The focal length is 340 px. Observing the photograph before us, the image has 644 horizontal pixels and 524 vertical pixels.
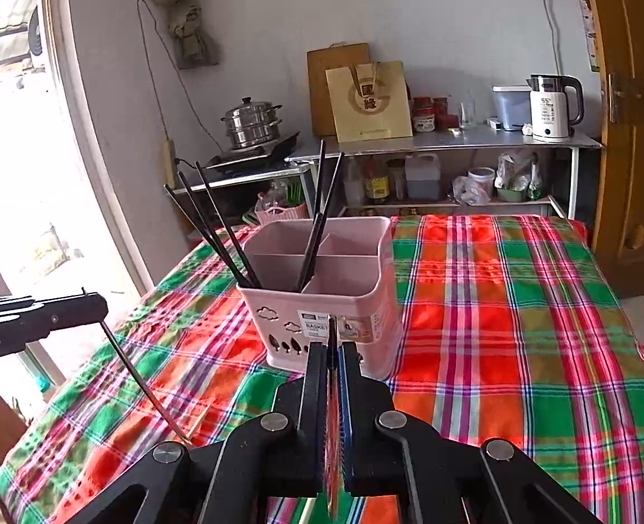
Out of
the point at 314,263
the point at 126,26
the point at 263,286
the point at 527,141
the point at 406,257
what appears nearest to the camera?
the point at 314,263

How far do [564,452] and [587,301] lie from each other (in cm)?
22.0

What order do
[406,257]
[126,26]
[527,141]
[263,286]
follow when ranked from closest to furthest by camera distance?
[263,286]
[406,257]
[527,141]
[126,26]

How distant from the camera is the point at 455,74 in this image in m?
1.310

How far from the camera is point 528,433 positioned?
23.2cm

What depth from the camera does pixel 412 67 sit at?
136.1 cm

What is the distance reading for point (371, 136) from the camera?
4.378 feet

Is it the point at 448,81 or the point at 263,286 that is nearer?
the point at 263,286

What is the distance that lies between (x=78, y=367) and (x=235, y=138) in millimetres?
1258

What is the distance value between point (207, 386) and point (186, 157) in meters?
1.513

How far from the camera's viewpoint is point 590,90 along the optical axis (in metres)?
1.095

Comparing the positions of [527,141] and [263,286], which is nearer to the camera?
[263,286]

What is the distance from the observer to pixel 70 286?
259.2 cm

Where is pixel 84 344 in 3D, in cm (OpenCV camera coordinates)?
(-143.9, 49.1, 167.4)

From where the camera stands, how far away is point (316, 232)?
0.320 meters

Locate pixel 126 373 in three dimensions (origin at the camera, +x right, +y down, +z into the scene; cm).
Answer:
(-27.7, 15.6, 41.2)

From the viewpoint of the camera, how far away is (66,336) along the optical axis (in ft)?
5.820

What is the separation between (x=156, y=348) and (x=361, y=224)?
0.341 metres

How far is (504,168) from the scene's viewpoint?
4.217ft

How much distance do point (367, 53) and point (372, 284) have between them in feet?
4.688

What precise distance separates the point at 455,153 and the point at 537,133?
0.500 meters

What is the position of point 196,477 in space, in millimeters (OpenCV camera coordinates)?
(-29, 49, 64)

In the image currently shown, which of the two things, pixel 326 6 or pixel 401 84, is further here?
pixel 326 6
